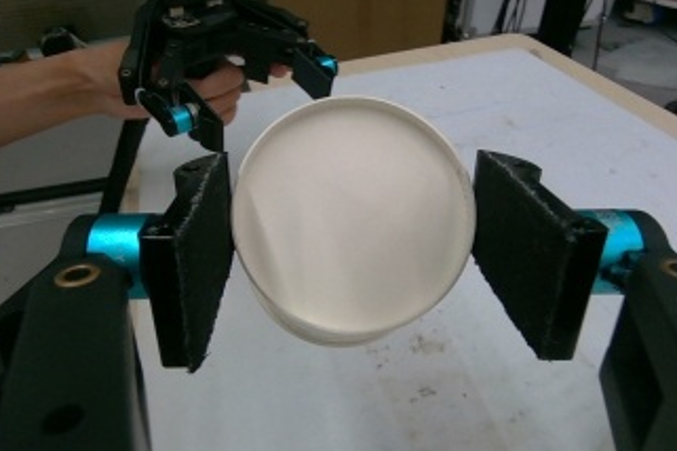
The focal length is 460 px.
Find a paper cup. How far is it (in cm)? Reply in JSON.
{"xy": [355, 197], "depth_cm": 10.4}
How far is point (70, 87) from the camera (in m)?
0.352
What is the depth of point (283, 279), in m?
0.101
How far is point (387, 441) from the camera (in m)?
0.242
